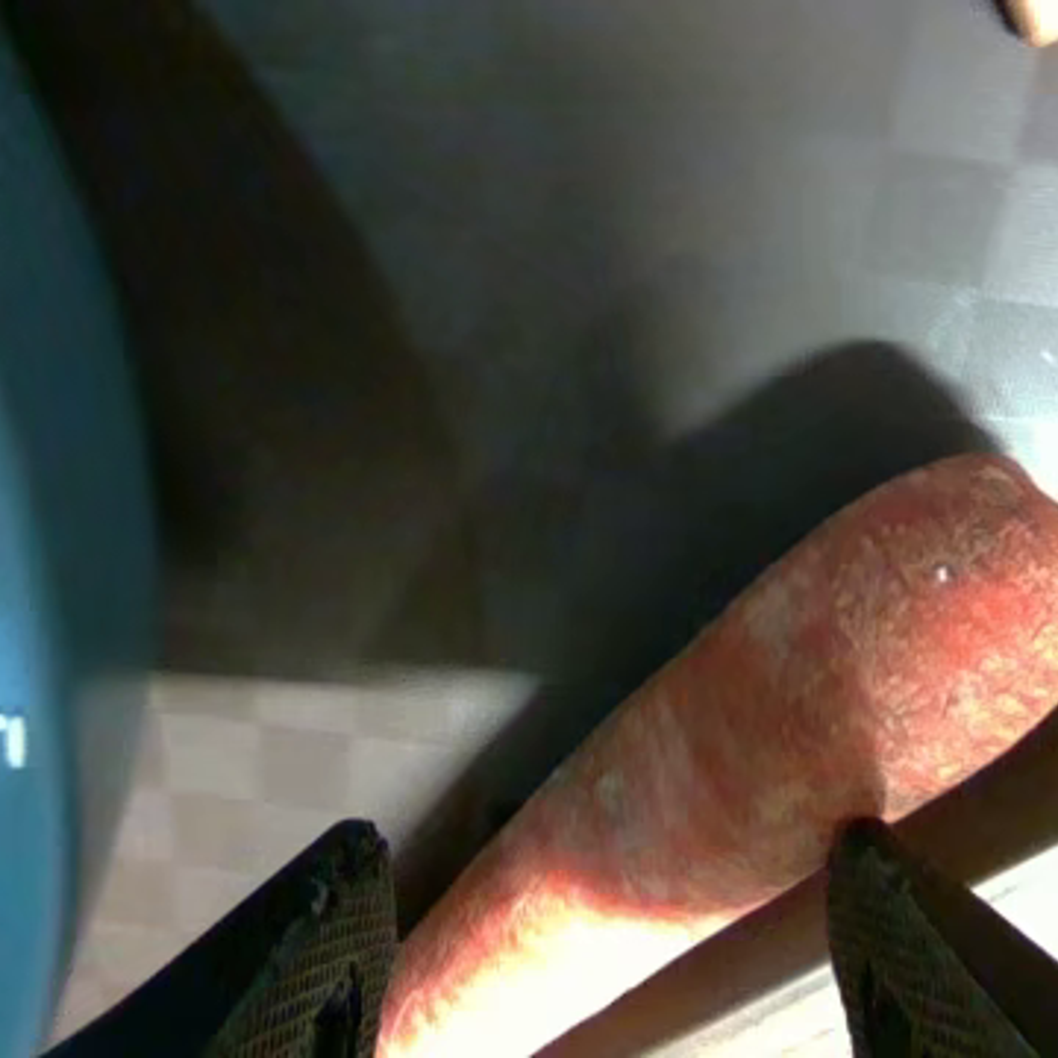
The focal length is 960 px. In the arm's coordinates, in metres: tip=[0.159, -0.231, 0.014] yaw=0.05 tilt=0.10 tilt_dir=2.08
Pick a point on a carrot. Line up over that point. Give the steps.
Carrot: at (918, 633)
Going straight down, the gripper lands at: (593, 825)
Offset right in the picture ≈ 0.029 m
Offset up in the picture ≈ 0.027 m
Picture right, in the arm's axes = (cos(yaw), sin(yaw)) = (cos(0.05), sin(0.05)) = (0.999, 0.050)
Picture up, in the arm's axes = (-sin(yaw), cos(yaw)) = (-0.050, 0.999)
Move = offset right * picture right + offset up * picture up = 0.029 * (0.999, 0.050) + 0.027 * (-0.050, 0.999) = (0.028, 0.028) m
Goal = tip + move = (0.159, -0.231) + (0.028, 0.028) = (0.187, -0.203) m
Distance to move = sqrt(0.028^2 + 0.028^2) = 0.040 m
Lined up before moving (within 0.02 m)? 0.040 >= 0.02, so no
